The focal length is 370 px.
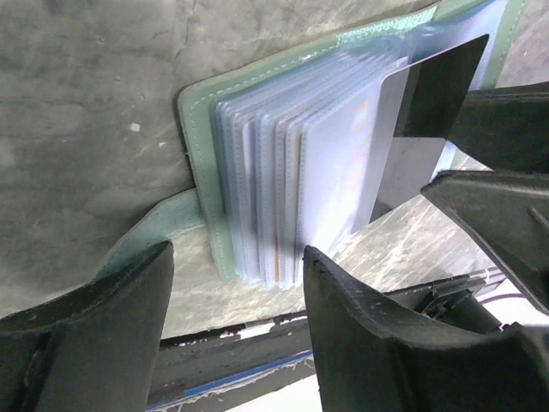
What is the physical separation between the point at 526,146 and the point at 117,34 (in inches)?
6.88

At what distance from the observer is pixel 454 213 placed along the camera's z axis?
150 mm

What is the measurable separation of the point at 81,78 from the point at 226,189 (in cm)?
5.9

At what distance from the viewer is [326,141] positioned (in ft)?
0.390

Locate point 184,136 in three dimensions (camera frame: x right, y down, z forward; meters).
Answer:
(-0.029, -0.022, 0.118)

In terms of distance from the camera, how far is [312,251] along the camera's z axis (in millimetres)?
135

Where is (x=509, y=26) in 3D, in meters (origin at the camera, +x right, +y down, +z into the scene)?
(0.109, -0.083, 0.177)

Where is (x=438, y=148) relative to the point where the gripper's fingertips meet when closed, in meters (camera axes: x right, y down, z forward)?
(0.094, -0.046, 0.034)

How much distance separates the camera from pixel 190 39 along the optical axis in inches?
3.92

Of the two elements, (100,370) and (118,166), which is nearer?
(100,370)

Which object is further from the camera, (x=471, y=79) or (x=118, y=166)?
(x=471, y=79)

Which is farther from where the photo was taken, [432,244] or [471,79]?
[432,244]

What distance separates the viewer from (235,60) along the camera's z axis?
11.1 cm

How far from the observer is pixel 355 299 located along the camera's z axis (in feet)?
0.296

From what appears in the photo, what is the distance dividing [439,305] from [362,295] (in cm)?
45.1

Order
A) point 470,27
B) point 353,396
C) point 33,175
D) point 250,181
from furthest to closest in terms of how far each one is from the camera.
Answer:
point 470,27 → point 250,181 → point 33,175 → point 353,396

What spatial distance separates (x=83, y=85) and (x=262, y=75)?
0.054 meters

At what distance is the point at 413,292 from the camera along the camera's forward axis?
0.415 meters

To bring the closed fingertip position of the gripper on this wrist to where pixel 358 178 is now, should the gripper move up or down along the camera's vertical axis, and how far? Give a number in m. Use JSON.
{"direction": "up", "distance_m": 0.029}

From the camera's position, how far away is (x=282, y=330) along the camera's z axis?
0.276 m

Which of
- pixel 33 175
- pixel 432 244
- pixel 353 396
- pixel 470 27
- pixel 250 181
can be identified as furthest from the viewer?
pixel 432 244

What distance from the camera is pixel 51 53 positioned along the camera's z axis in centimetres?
8.3

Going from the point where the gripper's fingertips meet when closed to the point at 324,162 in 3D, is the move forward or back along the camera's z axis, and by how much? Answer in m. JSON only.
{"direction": "back", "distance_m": 0.023}

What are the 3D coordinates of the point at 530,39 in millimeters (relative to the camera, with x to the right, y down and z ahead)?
(134, -87, 201)

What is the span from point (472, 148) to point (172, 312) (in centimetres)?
16.6

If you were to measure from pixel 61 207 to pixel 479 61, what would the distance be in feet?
0.593

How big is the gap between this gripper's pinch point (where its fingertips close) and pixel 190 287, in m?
0.043
